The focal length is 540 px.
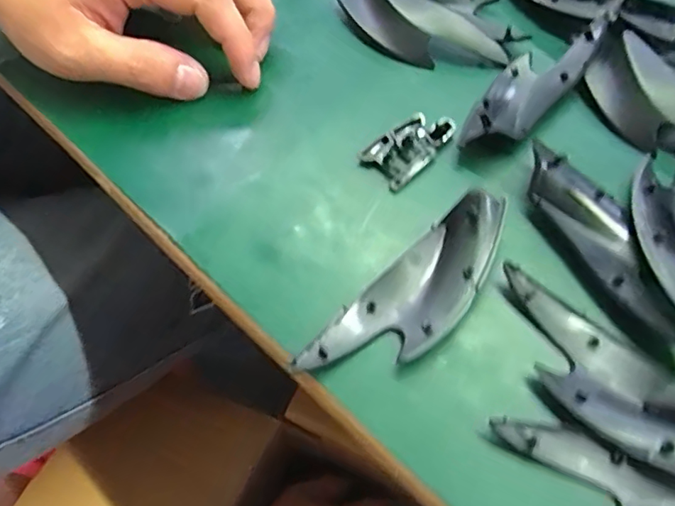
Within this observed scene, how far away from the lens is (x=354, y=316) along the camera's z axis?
212mm

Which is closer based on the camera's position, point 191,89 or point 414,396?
point 414,396

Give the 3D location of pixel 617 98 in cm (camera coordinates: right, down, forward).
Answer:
(13.0, -7.2, 24.8)

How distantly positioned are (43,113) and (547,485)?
0.960ft

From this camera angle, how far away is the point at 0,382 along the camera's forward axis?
1.107ft

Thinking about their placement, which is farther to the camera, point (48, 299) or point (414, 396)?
point (48, 299)

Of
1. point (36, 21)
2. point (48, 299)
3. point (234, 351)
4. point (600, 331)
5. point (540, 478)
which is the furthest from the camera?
point (234, 351)

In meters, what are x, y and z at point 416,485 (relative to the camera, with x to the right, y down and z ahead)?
(0.026, 0.077, 0.185)

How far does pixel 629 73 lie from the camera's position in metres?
0.25

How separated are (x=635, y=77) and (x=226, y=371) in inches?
17.89

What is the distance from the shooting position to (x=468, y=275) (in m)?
0.20

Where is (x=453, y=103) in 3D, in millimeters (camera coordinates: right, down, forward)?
(58, -75, 269)

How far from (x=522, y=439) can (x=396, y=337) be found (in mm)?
54

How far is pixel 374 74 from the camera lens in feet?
0.92

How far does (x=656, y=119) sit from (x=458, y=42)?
100 mm

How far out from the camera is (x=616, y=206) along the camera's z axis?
226 mm

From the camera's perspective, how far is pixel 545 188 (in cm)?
22.9

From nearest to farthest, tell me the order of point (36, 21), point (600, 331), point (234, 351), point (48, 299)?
point (600, 331) < point (36, 21) < point (48, 299) < point (234, 351)

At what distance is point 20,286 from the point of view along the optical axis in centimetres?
35.8

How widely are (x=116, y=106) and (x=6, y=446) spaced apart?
260 mm

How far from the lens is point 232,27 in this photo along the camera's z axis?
261 millimetres

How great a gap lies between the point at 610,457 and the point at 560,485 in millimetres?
18

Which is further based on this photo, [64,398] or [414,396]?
[64,398]
